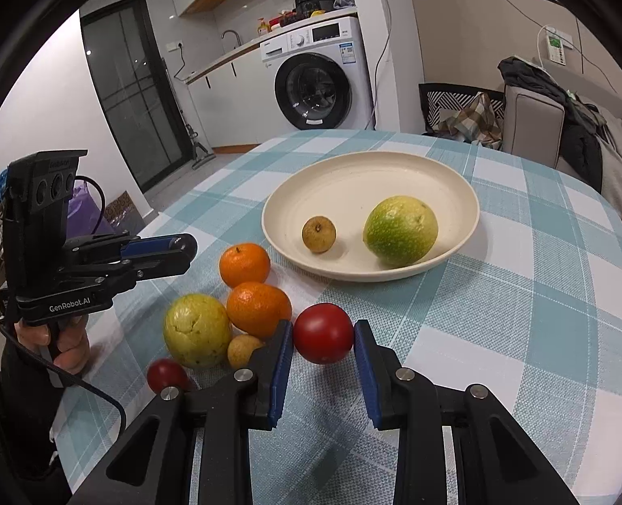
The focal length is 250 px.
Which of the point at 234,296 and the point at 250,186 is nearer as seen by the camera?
the point at 234,296

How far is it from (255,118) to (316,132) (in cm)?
129.5

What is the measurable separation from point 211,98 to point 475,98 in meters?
1.810

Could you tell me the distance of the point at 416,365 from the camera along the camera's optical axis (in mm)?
115

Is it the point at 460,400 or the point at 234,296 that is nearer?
the point at 460,400

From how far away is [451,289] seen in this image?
14.3cm

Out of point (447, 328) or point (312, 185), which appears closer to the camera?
point (447, 328)

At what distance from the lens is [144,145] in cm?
161.9

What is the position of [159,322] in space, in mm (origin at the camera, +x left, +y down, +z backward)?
(133, 58, -180)

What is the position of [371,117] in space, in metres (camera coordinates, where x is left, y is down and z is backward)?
(-0.276, -0.644, -1.025)

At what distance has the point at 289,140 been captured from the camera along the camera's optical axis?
0.444 meters

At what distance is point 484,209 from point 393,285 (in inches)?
5.10

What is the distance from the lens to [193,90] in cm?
158.8

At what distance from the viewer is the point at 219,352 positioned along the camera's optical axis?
12.7 centimetres

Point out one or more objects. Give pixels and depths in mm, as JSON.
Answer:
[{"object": "small yellow fruit", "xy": [244, 350], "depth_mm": 125}, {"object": "small red fruit", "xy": [167, 374], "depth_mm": 117}, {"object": "large yellow-green fruit", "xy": [197, 329], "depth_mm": 120}, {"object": "red tomato", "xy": [323, 331], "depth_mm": 102}]

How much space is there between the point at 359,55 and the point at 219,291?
1.111m

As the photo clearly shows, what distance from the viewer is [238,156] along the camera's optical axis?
6.038ft

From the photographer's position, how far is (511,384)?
8.7cm
